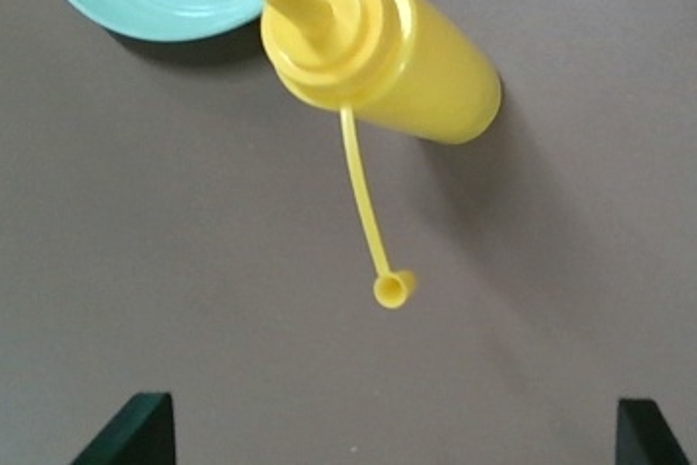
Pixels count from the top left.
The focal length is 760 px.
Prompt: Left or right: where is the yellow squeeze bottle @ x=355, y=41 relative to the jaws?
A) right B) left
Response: B

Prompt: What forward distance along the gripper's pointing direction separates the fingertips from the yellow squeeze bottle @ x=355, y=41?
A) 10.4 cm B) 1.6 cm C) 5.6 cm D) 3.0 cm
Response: C

